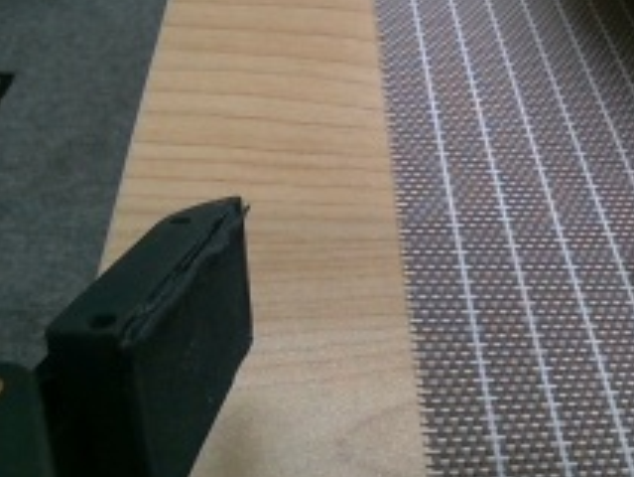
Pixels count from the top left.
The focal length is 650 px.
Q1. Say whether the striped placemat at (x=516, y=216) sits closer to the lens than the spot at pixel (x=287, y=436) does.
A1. nope

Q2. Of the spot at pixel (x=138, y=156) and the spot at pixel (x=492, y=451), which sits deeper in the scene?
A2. the spot at pixel (x=138, y=156)

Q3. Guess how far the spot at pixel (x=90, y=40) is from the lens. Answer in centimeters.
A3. 124.4cm

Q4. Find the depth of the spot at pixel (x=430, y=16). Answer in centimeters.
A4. 19.8cm

